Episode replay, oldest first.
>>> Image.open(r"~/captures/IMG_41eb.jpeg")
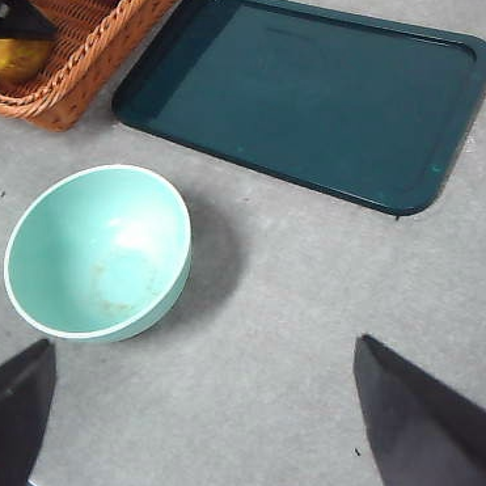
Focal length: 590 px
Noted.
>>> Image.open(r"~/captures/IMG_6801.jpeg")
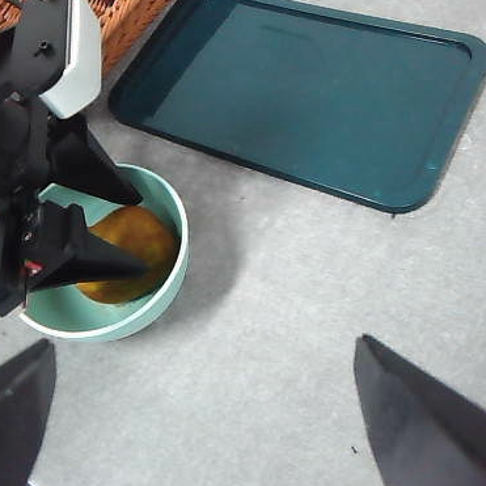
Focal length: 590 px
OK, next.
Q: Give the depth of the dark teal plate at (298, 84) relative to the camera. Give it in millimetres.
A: Roughly 458 millimeters.
